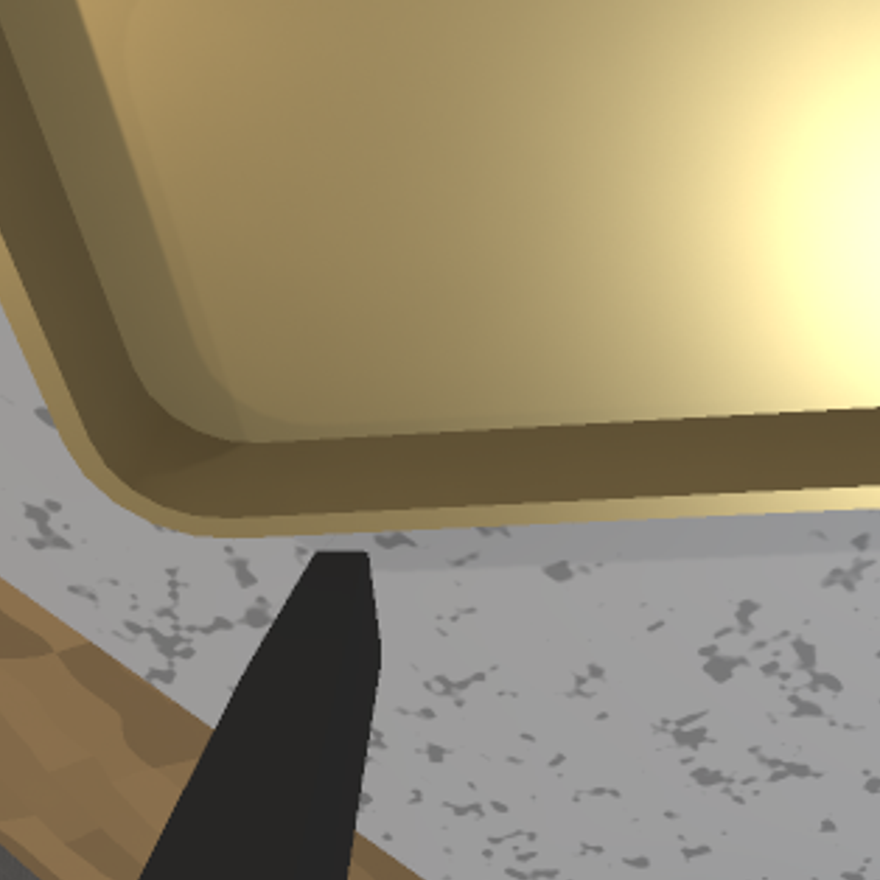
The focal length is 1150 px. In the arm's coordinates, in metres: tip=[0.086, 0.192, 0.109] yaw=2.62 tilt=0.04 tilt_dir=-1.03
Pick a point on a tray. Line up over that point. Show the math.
Tray: pixel (587, 152)
Spot straight below the gripper: (647, 205)
Error right in the image ≈ -0.010 m
Error up in the image ≈ 0.009 m
Image right, in the arm's axes = (cos(yaw), sin(yaw)) = (cos(2.62), sin(2.62)) = (-0.867, 0.498)
Image up, in the arm's axes = (-sin(yaw), cos(yaw)) = (-0.498, -0.867)
Move = error right · image right + error up · image up = -0.010 · (-0.867, 0.498) + 0.009 · (-0.498, -0.867) = (0.004, -0.013) m
New position = tip + move = (0.086, 0.192) + (0.004, -0.013) = (0.090, 0.179) m
Distance to move = √(0.004² + (-0.013)²) = 0.014 m
Lined up before moving (within 0.02 m)? 0.014 < 0.02, so yes
